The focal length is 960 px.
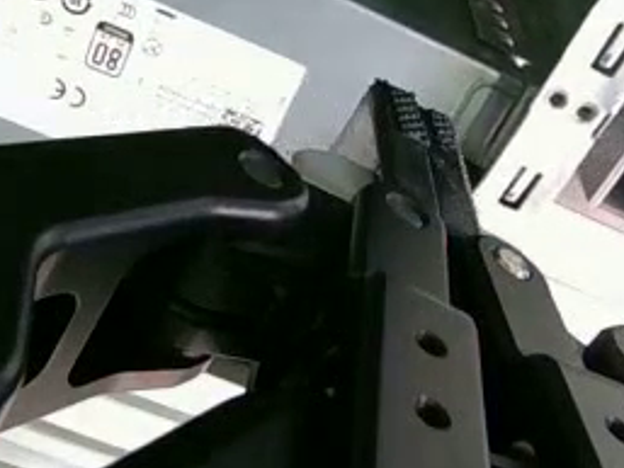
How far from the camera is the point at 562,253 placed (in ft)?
1.42

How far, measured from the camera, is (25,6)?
21.2 centimetres

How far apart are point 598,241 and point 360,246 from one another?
13.35 inches

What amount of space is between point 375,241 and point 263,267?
0.043 ft

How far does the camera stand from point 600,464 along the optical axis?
8.6cm

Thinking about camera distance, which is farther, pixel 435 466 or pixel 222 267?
pixel 222 267

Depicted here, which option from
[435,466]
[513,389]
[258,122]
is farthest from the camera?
[258,122]

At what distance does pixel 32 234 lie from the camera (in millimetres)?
88

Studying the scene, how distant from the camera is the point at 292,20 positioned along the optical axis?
211 millimetres

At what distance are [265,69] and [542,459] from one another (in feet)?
0.46

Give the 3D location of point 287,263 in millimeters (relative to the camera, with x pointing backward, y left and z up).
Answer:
(-112, 3, -3)

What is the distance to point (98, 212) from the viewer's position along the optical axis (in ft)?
0.31

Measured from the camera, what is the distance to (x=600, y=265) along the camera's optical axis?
1.424ft

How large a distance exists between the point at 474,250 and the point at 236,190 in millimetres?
35

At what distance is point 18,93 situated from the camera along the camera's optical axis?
0.22 m

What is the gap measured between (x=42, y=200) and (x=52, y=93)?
0.14 m

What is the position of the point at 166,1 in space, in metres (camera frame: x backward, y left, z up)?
(-0.210, 0.032, 0.051)

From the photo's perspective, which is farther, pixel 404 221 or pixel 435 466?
pixel 404 221

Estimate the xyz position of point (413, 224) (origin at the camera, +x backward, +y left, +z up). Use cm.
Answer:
(-12.5, -1.3, 0.1)

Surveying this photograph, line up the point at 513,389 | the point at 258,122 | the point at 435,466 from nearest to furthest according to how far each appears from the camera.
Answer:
the point at 435,466 → the point at 513,389 → the point at 258,122

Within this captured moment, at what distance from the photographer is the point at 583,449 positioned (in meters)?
0.09

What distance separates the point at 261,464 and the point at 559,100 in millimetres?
143

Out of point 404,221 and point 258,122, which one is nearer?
point 404,221
